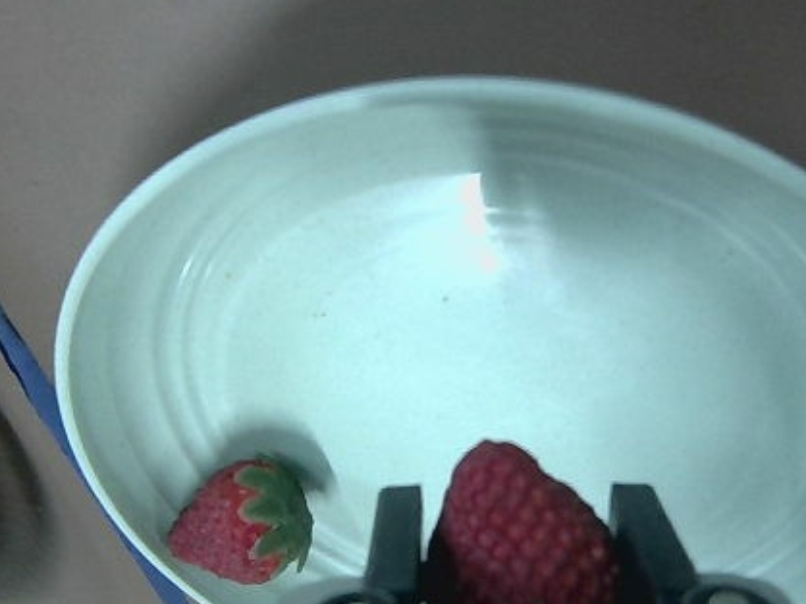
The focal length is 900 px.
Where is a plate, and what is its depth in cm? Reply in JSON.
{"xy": [386, 276], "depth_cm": 18.6}
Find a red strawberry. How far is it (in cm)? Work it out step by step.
Pixel: (523, 572)
Opposite edges: (431, 545), (615, 601)
Span in the image = √((615 - 431)² + (601 - 545)²) = 192 px
Physical span ≈ 2.8 cm
Distance from the camera = focal length · physical span / span in the image = 900 · 2.8 / 192 = 13.1 cm
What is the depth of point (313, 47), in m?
0.164
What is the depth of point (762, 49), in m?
0.152
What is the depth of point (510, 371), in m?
0.199
